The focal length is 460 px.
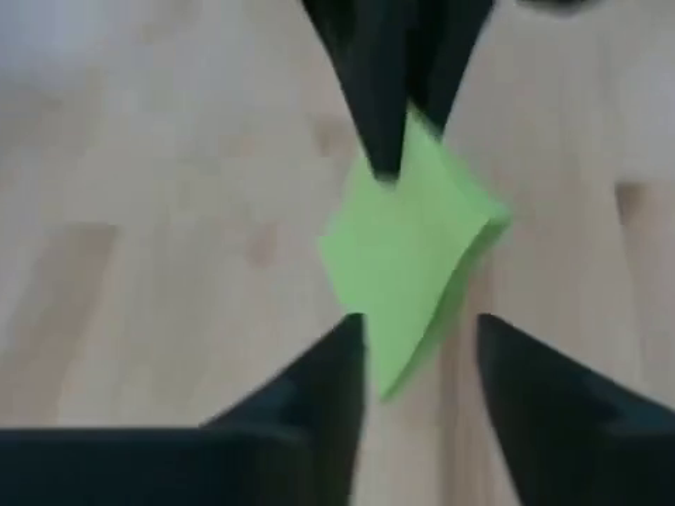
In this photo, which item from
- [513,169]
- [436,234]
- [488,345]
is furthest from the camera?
[513,169]

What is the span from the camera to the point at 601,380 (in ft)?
0.223

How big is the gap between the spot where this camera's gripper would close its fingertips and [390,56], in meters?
0.075

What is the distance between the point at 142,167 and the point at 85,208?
4.1 cm

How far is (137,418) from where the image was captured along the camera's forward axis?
22.4 centimetres

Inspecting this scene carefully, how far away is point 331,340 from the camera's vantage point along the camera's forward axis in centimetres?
9.0

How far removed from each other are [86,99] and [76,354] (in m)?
0.181

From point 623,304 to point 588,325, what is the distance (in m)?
0.021

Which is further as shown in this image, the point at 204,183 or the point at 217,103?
the point at 217,103

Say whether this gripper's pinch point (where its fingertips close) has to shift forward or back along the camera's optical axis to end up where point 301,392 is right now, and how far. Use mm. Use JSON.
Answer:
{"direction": "back", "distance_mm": 40}

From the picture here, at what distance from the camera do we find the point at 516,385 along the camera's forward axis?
3.10 inches

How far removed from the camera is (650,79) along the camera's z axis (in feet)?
0.837

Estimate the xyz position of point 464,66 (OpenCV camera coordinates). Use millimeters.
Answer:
(37, -54, 128)

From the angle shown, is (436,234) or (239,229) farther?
(239,229)

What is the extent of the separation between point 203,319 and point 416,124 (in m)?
0.161

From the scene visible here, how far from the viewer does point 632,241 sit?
0.216m

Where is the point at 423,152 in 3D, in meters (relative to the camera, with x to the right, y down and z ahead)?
(0.024, -0.027, 0.123)

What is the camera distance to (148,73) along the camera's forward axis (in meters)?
0.327

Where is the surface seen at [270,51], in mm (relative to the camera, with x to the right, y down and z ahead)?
(-45, -138, 317)

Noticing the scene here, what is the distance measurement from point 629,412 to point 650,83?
274mm

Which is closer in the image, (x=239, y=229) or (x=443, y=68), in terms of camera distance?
(x=443, y=68)

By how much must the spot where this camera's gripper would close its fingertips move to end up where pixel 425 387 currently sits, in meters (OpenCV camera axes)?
(0.020, 0.041, 0.097)

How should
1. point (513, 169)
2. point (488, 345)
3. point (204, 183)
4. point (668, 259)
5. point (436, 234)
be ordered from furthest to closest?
point (204, 183)
point (513, 169)
point (668, 259)
point (436, 234)
point (488, 345)

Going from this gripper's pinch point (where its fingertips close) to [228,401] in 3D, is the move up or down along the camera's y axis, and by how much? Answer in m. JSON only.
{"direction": "down", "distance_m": 0.050}

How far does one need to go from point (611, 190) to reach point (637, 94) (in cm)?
7.1

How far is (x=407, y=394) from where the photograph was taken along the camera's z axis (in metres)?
0.205

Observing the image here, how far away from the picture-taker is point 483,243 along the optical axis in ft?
0.355
